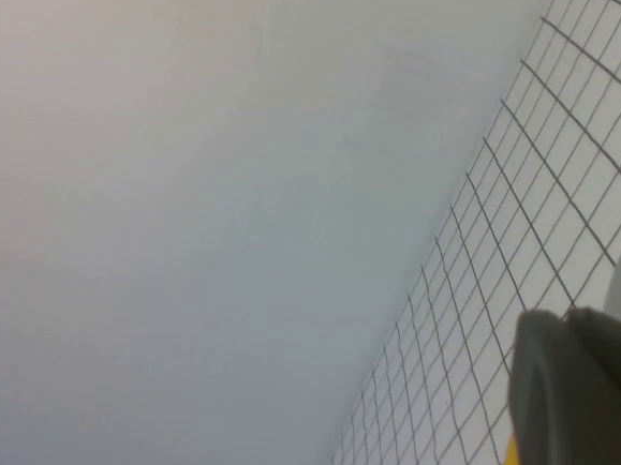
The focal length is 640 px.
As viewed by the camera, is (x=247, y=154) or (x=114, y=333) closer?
(x=247, y=154)

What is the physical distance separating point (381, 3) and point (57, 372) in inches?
24.10

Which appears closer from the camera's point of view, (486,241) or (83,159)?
(486,241)

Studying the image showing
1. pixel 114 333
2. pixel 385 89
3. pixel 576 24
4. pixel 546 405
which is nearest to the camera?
pixel 546 405

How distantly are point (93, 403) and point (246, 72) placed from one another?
50.2 cm

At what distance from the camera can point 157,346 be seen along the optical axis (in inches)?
32.59

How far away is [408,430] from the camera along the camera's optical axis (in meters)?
0.67

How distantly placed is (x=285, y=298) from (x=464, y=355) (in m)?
0.26

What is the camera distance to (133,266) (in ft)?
2.54

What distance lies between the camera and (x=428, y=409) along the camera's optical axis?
2.077 feet

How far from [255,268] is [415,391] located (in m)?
0.23

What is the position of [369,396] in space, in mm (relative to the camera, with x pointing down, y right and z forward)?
(206, 74, 807)

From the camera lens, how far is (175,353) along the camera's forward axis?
83.2 cm

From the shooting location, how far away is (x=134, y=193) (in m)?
0.73

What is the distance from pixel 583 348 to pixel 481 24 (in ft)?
1.99

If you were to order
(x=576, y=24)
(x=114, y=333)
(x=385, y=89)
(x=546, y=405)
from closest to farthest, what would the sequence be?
(x=546, y=405) < (x=576, y=24) < (x=385, y=89) < (x=114, y=333)

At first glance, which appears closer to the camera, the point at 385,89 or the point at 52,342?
the point at 385,89

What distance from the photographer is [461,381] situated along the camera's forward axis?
1.911ft

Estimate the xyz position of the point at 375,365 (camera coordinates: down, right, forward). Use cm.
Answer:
(17.0, 8.3, 82.2)

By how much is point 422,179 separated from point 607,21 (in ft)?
0.84

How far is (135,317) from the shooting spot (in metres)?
0.81

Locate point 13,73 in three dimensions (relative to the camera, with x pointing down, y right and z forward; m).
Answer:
(-0.164, -0.306, 0.671)

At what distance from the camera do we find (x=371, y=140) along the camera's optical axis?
70.4cm
